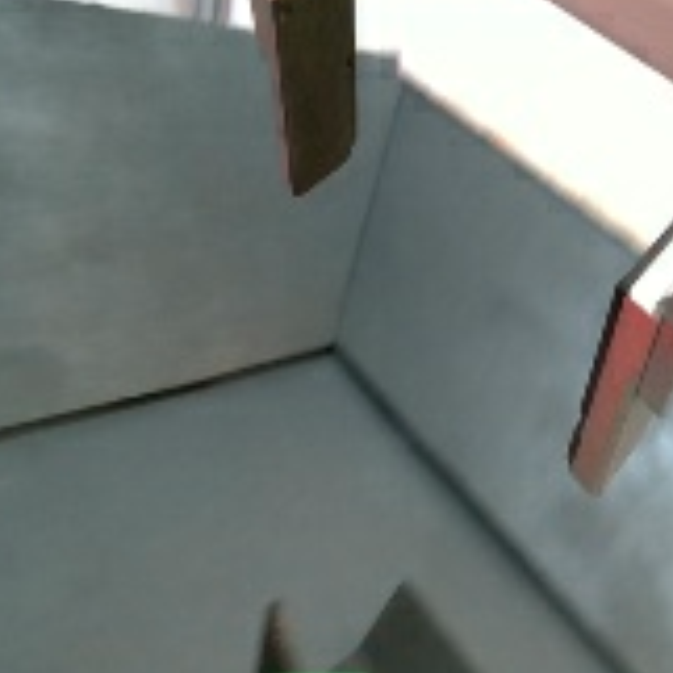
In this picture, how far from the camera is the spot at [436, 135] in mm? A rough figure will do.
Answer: 617 millimeters
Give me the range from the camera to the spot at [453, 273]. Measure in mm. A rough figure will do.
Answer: 554 millimeters
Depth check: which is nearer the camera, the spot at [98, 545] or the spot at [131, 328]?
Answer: The spot at [98, 545]
